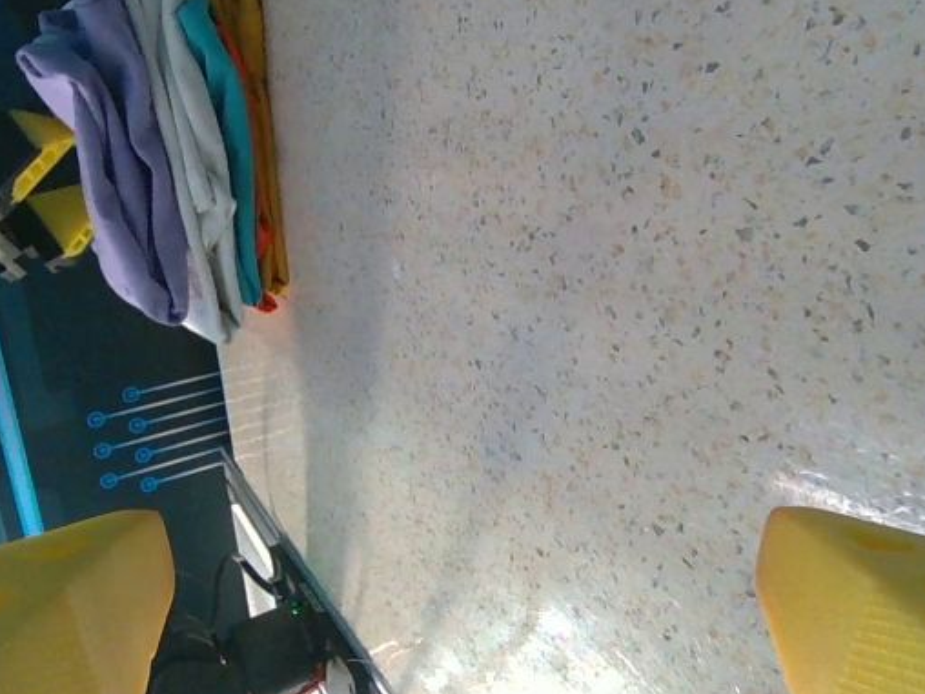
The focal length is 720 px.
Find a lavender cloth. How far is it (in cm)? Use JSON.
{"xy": [82, 64], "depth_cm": 38.4}
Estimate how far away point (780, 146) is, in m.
0.152
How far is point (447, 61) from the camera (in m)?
0.261
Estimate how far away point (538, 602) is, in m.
0.274
